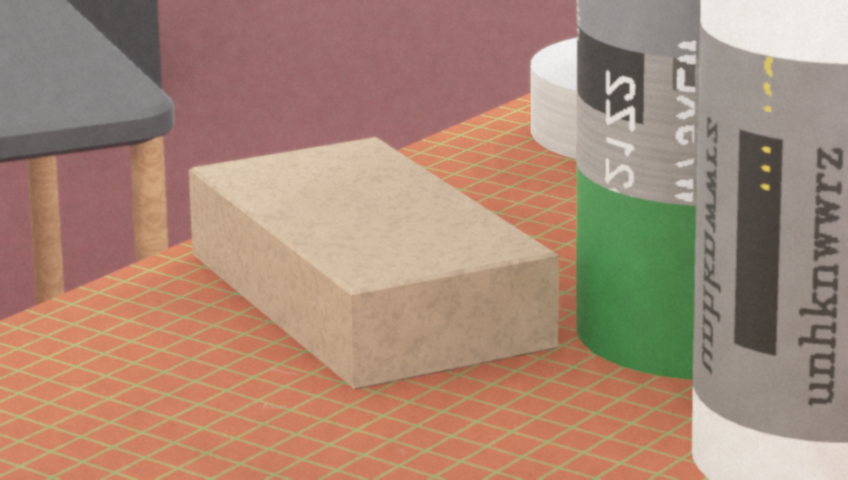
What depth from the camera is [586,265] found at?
630 millimetres

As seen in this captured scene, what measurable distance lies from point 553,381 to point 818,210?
10.2 cm

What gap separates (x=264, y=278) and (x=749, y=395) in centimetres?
14.0

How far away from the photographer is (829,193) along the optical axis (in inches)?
20.99

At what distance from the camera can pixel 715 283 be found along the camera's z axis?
0.556m

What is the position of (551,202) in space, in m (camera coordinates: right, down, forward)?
(0.032, -0.010, 0.727)

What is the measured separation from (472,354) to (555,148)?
14.9cm

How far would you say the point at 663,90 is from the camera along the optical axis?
59.8 cm

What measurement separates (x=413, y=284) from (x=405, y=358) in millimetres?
17

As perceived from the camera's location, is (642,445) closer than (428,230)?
Yes

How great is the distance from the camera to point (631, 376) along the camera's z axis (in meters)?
0.620

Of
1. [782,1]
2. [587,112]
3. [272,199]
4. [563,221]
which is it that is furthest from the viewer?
[563,221]

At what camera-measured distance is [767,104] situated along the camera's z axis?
53.3cm

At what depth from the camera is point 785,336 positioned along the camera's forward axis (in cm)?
54.6

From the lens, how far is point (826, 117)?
1.733ft

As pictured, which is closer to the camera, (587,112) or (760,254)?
(760,254)

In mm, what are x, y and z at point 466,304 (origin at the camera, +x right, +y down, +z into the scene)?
(9, 14, 621)
